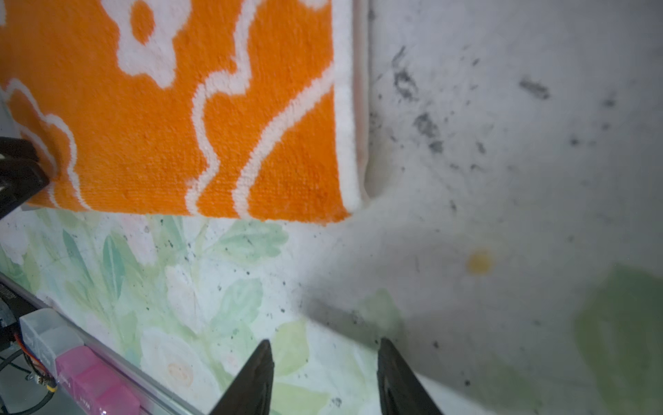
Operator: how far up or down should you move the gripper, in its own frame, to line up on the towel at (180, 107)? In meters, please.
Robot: up: 0.083 metres
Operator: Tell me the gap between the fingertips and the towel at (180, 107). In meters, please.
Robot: 0.115 metres
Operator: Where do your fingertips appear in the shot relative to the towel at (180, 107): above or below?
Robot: below
